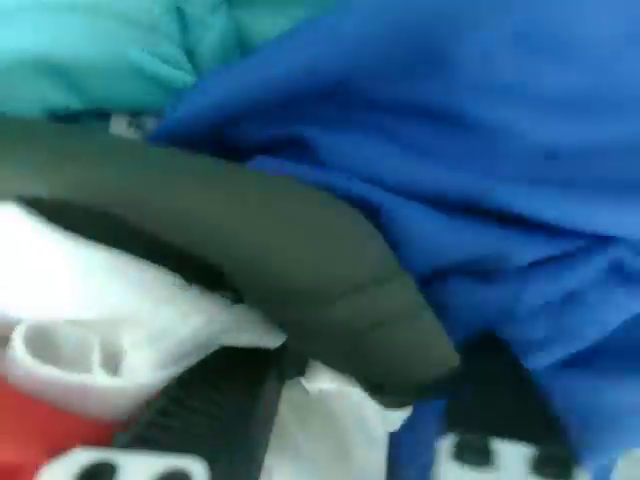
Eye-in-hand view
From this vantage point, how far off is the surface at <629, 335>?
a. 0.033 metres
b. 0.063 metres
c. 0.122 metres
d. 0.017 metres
c.

